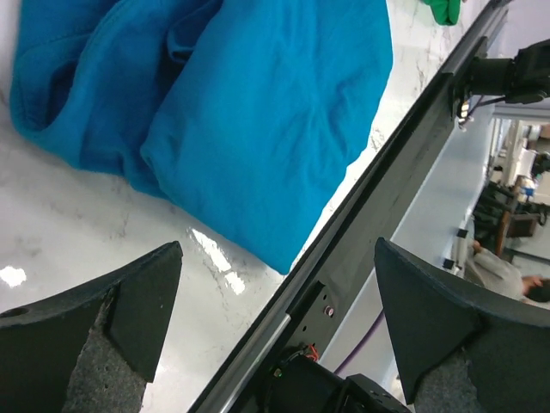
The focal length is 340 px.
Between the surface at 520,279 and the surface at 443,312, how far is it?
That's roughly 3525 millimetres.

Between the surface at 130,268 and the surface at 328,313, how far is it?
That's roughly 296 millimetres.

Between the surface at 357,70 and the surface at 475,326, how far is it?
That's roughly 229 millimetres.

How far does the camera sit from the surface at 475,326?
The camera is 72 millimetres from the surface at 475,326.

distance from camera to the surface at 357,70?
That's 259 millimetres.

